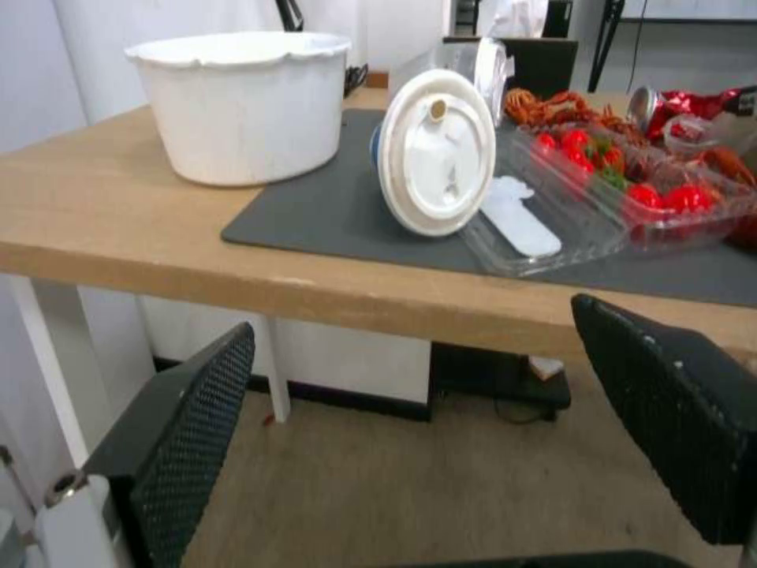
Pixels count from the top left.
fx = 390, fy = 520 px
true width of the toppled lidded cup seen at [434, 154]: 8.8 centimeters
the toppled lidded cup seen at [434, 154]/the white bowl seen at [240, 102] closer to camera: the toppled lidded cup
